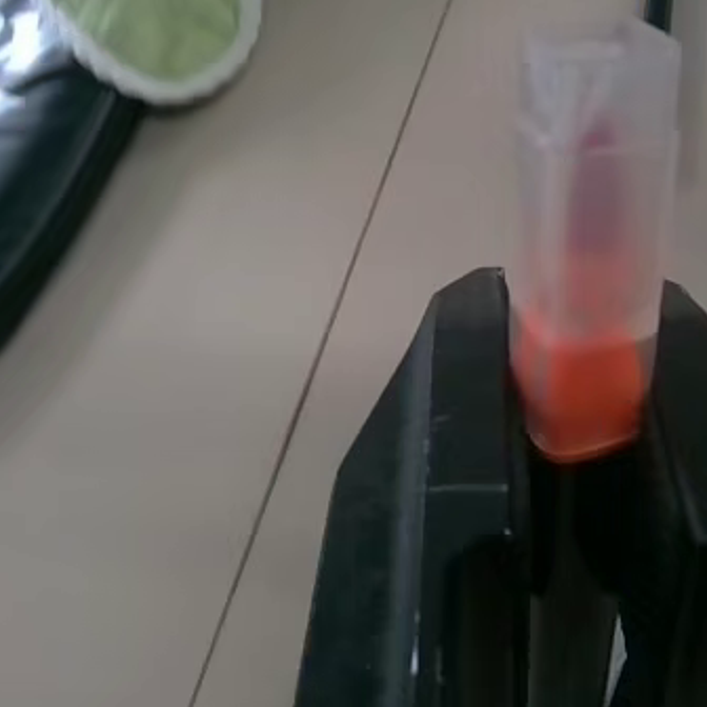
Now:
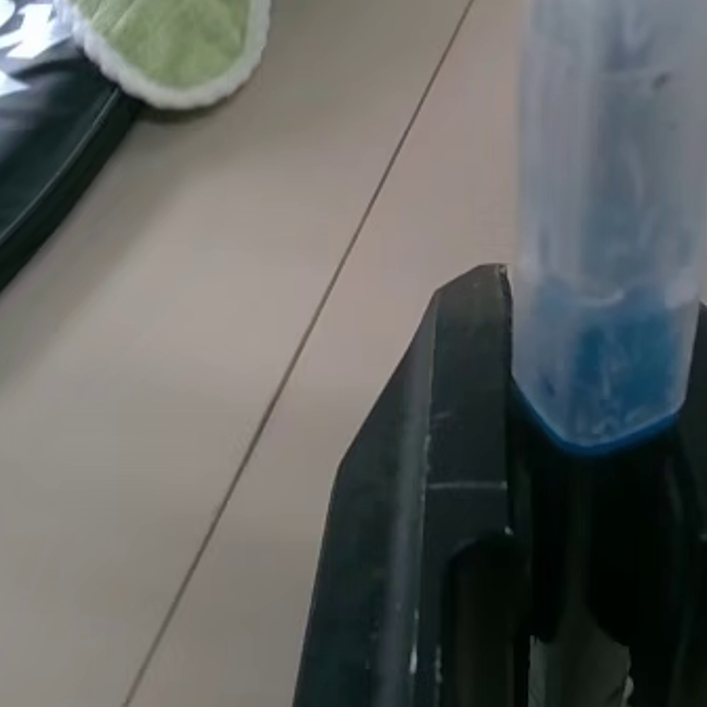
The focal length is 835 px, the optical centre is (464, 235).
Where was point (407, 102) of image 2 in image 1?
[412, 60]
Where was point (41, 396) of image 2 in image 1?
[74, 415]
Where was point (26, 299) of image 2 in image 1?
[51, 317]
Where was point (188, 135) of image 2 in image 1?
[193, 127]
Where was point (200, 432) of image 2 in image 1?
[232, 436]
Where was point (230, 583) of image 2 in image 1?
[274, 592]
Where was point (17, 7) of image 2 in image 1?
[7, 19]
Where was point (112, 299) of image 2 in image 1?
[134, 308]
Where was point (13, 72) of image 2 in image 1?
[8, 87]
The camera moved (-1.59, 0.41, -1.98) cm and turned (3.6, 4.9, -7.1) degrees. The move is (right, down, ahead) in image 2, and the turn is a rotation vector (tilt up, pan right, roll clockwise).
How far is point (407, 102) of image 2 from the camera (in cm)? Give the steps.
Same point in image 1: (412, 60)
Lens distortion: small
Without the rotation = (412, 60) rotated by (-3.6, -4.9, 7.1) degrees = (360, 103)
Parallax in x = 360 - 407 = -47 px
Pixels from centre = 360 - 464 = -104 px
Depth = (focal length × move right - pixels from centre × move ahead) / parallax = (835 × (-1.59) - (-104) × (-1.98)) / (-47) = (-1327.65 - 205.92) / (-47) = -1533.57 / (-47) = 32.6 cm
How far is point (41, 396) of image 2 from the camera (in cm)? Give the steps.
Same point in image 1: (74, 415)
Lens distortion: small
Without the rotation = (74, 415) rotated by (-3.6, -4.9, 7.1) degrees = (-47, 423)
Parallax in x = -47 - 41 = -88 px
Pixels from centre = -47 - 464 = -511 px
Depth = (focal length × move right - pixels from centre × move ahead) / parallax = (835 × (-1.59) - (-511) × (-1.98)) / (-88) = (-1327.65 - 1011.78) / (-88) = -2339.43 / (-88) = 26.6 cm
